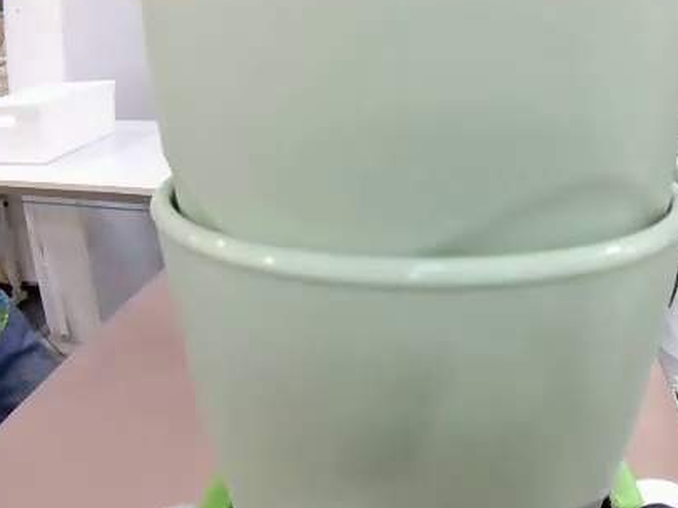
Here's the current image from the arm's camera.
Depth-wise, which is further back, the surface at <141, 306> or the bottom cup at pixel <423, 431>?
the surface at <141, 306>
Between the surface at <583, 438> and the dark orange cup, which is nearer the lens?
not in view
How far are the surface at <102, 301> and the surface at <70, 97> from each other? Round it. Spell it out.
ninety-four centimetres
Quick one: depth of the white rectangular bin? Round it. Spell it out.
one hundred twenty-eight centimetres
